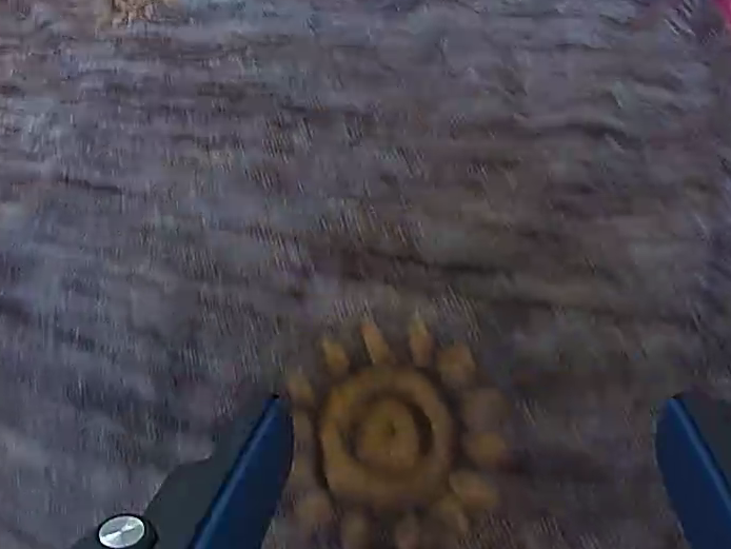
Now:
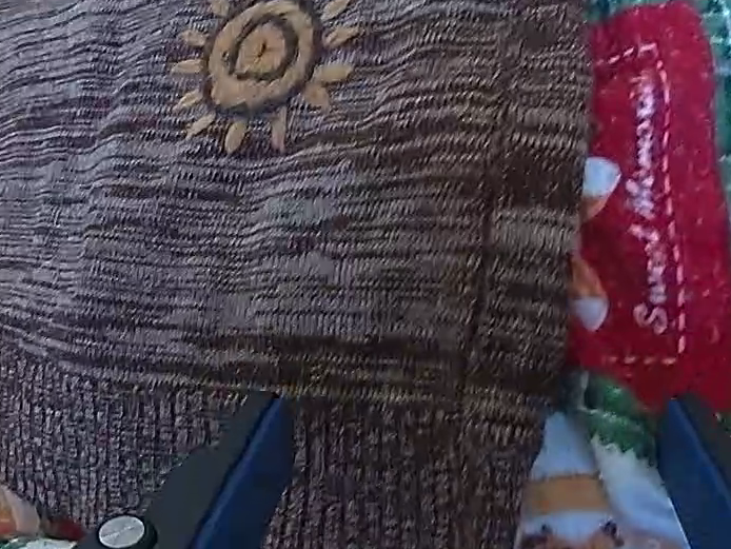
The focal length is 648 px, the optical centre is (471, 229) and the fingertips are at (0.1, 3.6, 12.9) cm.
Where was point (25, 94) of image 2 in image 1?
[76, 357]
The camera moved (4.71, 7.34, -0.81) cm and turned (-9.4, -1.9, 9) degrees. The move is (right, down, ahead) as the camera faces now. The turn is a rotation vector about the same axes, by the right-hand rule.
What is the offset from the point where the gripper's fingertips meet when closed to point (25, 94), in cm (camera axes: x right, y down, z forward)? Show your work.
Match in image 1: (76, 357)
Lens distortion: too large to triangulate
Depth ≈ 17.8 cm
Right of the camera ≈ -15.1 cm
Down from the camera ≈ -4.6 cm
From the fingertips = (right, down, depth) - fingertips = (-15.1, -4.6, 17.8) - (0.1, 3.6, 12.9) = (-15.2, -8.2, 4.9) cm
Would the fingertips close on that exact spot? no
